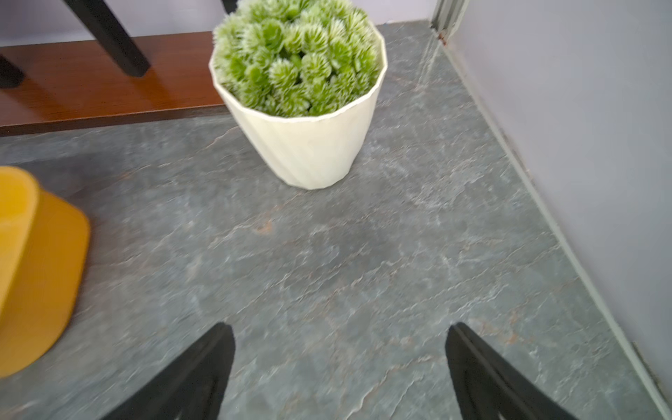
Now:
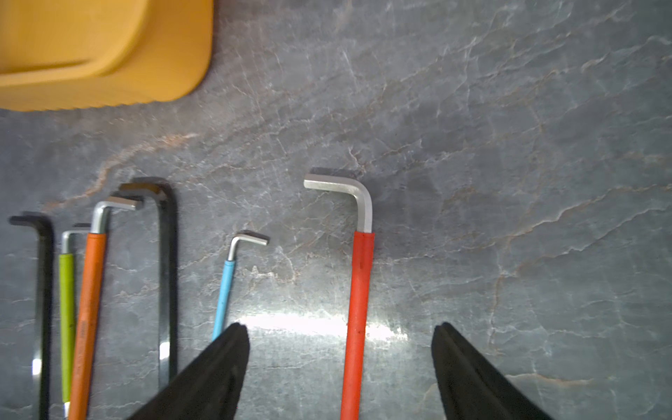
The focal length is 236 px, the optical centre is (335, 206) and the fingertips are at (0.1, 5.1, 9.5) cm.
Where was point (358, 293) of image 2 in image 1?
out of view
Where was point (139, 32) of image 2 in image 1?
out of view
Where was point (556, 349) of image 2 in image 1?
out of view
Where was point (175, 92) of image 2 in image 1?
[22, 363]
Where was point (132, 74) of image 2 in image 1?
out of view
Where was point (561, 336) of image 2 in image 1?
out of view
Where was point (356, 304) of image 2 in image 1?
out of view
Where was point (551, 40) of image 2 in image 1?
[331, 270]
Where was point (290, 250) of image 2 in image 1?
out of view
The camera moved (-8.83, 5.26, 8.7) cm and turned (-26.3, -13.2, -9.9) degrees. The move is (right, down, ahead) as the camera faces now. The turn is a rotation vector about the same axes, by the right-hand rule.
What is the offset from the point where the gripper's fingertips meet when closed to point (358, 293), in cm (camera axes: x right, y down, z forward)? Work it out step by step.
Match in image 1: out of view, so can't triangulate
Estimated depth ≈ 16.3 cm
Right of the camera ≈ 1.6 cm
Down from the camera ≈ 5.6 cm
From the fingertips = (right, down, depth) - fingertips = (1.6, 5.6, 16.3) - (0.1, 5.1, 9.5) = (1.5, 0.5, 6.8) cm
Would the fingertips close on that exact spot? no
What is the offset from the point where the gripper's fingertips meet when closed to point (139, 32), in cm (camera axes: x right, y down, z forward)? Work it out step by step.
Match in image 1: out of view, so can't triangulate
Estimated depth ≈ 13.2 cm
Right of the camera ≈ -11.0 cm
Down from the camera ≈ -9.1 cm
From the fingertips = (right, down, depth) - fingertips = (-11.0, -9.1, 13.2) - (0.1, 5.1, 9.5) = (-11.1, -14.2, 3.7) cm
Would the fingertips close on that exact spot? no
